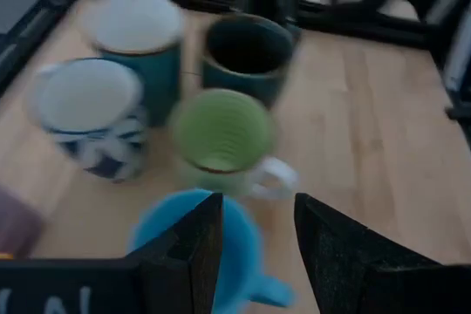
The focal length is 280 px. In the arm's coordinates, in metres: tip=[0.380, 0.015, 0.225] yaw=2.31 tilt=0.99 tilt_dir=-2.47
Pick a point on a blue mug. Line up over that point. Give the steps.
Blue mug: at (245, 286)
Spot straight below the gripper: (241, 273)
Gap right in the picture ≈ 0.003 m
Gap up in the picture ≈ -0.009 m
Picture right, in the arm's axes = (cos(yaw), sin(yaw)) = (cos(2.31), sin(2.31)) = (-0.674, 0.739)
Picture up, in the arm's axes = (-sin(yaw), cos(yaw)) = (-0.739, -0.674)
Move = gap right · picture right + gap up · picture up = 0.003 · (-0.674, 0.739) + (-0.009) · (-0.739, -0.674) = (0.005, 0.008) m
New position = tip + move = (0.380, 0.015) + (0.005, 0.008) = (0.385, 0.023) m
Length of the move = √(0.005² + 0.008²) = 0.009 m
Lined up already (within 0.02 m)? 0.009 < 0.02, so yes
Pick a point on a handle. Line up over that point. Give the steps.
Handle: at (274, 167)
Spot straight below the gripper: (241, 273)
Gap right in the picture ≈ 0.029 m
Gap up in the picture ≈ 0.086 m
Picture right, in the arm's axes = (cos(yaw), sin(yaw)) = (cos(2.31), sin(2.31)) = (-0.674, 0.739)
Picture up, in the arm's axes = (-sin(yaw), cos(yaw)) = (-0.739, -0.674)
Move = gap right · picture right + gap up · picture up = 0.029 · (-0.674, 0.739) + 0.086 · (-0.739, -0.674) = (-0.083, -0.037) m
New position = tip + move = (0.380, 0.015) + (-0.083, -0.037) = (0.297, -0.022) m
Length of the move = √((-0.083)² + (-0.037)²) = 0.091 m
Lined up already (within 0.02 m)? 0.091 ≥ 0.02, so no
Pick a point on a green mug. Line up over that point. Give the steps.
Green mug: at (221, 123)
Spot straight below the gripper: (241, 273)
Gap right in the picture ≈ -0.016 m
Gap up in the picture ≈ 0.138 m
Picture right, in the arm's axes = (cos(yaw), sin(yaw)) = (cos(2.31), sin(2.31)) = (-0.674, 0.739)
Picture up, in the arm's axes = (-sin(yaw), cos(yaw)) = (-0.739, -0.674)
Move = gap right · picture right + gap up · picture up = -0.016 · (-0.674, 0.739) + 0.138 · (-0.739, -0.674) = (-0.091, -0.105) m
New position = tip + move = (0.380, 0.015) + (-0.091, -0.105) = (0.289, -0.090) m
Length of the move = √((-0.091)² + (-0.105)²) = 0.139 m
Lined up already (within 0.02 m)? 0.139 ≥ 0.02, so no
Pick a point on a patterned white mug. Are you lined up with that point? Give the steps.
Patterned white mug: at (85, 109)
Spot straight below the gripper: (241, 273)
Gap right in the picture ≈ -0.123 m
Gap up in the picture ≈ 0.110 m
Picture right, in the arm's axes = (cos(yaw), sin(yaw)) = (cos(2.31), sin(2.31)) = (-0.674, 0.739)
Picture up, in the arm's axes = (-sin(yaw), cos(yaw)) = (-0.739, -0.674)
Move = gap right · picture right + gap up · picture up = -0.123 · (-0.674, 0.739) + 0.110 · (-0.739, -0.674) = (0.002, -0.165) m
New position = tip + move = (0.380, 0.015) + (0.002, -0.165) = (0.382, -0.150) m
Length of the move = √(0.002² + (-0.165)²) = 0.165 m
Lined up (within 0.02 m)? 0.165 ≥ 0.02, so no
